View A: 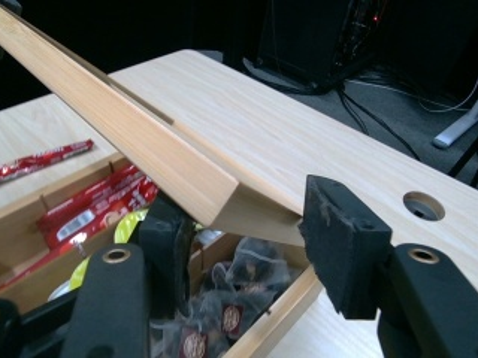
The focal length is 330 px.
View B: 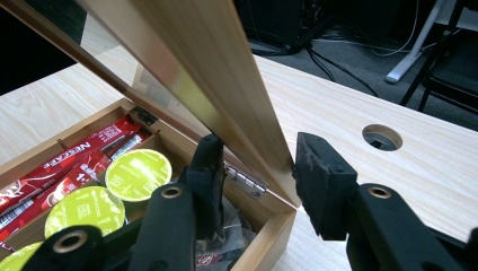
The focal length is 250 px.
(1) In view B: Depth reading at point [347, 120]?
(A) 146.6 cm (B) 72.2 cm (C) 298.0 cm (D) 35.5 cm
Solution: D
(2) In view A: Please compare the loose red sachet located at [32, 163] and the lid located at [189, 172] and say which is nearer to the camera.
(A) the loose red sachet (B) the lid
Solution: B
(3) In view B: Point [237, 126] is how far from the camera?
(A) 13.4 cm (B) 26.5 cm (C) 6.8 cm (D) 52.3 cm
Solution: C
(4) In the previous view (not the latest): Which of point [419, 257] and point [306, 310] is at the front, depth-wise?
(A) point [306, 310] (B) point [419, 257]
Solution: B
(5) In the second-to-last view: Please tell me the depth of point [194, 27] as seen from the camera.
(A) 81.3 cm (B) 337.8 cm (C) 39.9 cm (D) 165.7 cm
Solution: D
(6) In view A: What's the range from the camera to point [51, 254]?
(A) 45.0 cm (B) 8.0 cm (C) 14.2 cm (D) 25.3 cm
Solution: D
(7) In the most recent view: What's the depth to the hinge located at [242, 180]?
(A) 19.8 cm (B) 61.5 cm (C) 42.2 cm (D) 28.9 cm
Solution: A
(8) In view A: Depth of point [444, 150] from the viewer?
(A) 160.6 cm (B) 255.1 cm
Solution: A
